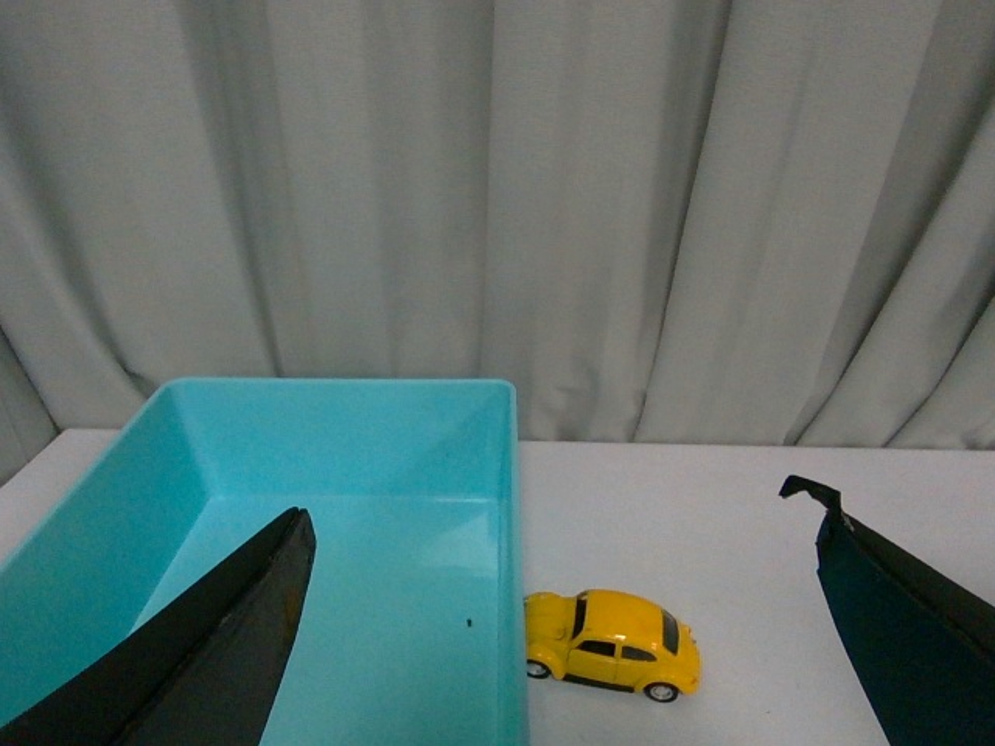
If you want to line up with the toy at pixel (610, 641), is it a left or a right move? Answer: right
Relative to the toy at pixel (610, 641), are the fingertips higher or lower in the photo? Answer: higher
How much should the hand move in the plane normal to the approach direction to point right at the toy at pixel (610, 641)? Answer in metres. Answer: 0.052 to the right, then 0.216 down
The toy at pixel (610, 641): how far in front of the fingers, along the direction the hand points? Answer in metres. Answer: 0.140
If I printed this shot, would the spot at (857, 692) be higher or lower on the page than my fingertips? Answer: lower
